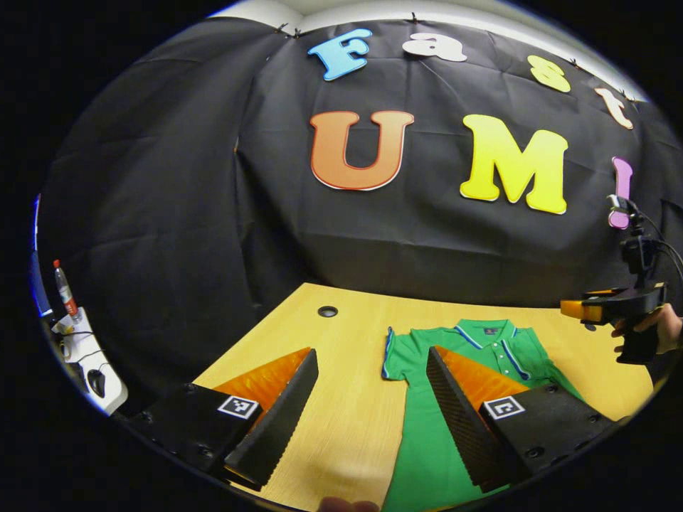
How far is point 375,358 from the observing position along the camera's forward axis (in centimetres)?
39.1

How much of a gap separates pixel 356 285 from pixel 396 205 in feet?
0.971

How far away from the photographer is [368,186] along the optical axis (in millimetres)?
604

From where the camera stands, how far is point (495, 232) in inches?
19.84

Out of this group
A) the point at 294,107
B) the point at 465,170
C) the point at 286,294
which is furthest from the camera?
the point at 286,294

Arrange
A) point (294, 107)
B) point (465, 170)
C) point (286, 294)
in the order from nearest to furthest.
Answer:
point (465, 170) → point (294, 107) → point (286, 294)

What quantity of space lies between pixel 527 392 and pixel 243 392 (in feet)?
0.428

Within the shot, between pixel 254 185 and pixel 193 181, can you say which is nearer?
pixel 193 181

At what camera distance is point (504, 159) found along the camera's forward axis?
44.3cm

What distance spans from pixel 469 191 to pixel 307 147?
0.492 m

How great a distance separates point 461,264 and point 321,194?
0.461 metres

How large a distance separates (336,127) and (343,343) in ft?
2.151

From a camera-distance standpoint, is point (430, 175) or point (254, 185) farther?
point (254, 185)

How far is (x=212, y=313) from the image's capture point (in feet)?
2.063

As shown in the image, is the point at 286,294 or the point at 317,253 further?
the point at 286,294

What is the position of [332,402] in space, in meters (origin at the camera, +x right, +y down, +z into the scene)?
(-0.025, 0.255, 0.285)

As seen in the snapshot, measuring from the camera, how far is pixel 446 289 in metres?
0.602

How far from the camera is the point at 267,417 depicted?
2.63 inches

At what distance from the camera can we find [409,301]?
0.621 metres

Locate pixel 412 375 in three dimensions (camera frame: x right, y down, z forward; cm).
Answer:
(11.5, 24.0, 33.3)

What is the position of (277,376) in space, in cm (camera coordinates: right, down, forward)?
(-3.8, 7.4, 10.5)

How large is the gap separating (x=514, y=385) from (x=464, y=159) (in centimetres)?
60.9

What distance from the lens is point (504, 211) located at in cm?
48.3
